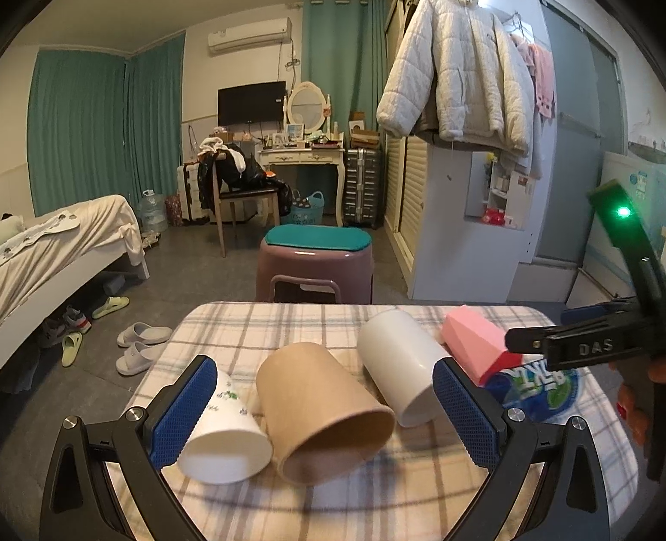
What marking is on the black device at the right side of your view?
The letters DAS

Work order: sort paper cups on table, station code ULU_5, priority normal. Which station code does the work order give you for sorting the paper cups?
The station code is ULU_5.

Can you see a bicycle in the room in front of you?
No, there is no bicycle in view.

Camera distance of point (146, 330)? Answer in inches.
36.9 inches

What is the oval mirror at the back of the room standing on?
The oval mirror is standing on the dressing table.

